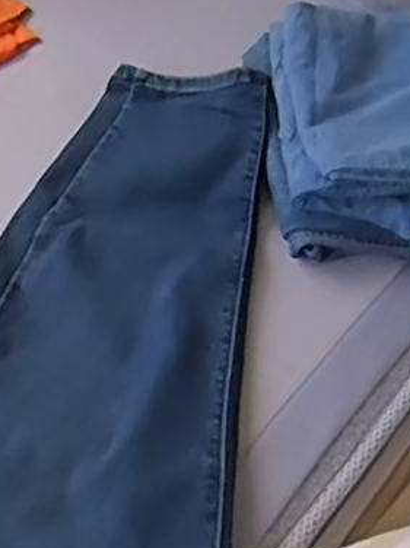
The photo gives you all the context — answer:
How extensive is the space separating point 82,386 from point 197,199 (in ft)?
0.720

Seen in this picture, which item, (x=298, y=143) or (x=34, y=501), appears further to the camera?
(x=298, y=143)

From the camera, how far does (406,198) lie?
74.6 centimetres

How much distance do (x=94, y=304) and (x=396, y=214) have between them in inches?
10.59

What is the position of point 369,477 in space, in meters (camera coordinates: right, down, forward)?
(0.129, 0.158, 0.663)

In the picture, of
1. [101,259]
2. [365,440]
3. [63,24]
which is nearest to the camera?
[365,440]

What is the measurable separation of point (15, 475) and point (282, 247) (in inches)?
12.07

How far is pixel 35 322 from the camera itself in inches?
27.93

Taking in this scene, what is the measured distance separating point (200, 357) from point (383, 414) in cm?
15.4

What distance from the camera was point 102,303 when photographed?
28.32 inches

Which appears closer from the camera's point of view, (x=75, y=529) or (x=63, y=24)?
(x=75, y=529)

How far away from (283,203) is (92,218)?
0.170 m

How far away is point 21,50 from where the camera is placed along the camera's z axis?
94.1 centimetres

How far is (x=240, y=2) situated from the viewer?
42.82 inches

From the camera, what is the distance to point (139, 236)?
769 mm

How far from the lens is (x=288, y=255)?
77.3 centimetres

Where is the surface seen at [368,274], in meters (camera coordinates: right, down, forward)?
(0.143, 0.000, 0.757)

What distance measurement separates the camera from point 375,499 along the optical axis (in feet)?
2.147

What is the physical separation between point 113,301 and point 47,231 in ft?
0.309

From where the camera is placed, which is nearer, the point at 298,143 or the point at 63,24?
the point at 298,143

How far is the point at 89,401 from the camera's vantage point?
25.73 inches

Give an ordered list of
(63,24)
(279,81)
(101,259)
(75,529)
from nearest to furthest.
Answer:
(75,529), (101,259), (279,81), (63,24)

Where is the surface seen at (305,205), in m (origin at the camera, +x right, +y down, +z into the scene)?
(0.088, -0.059, 0.758)
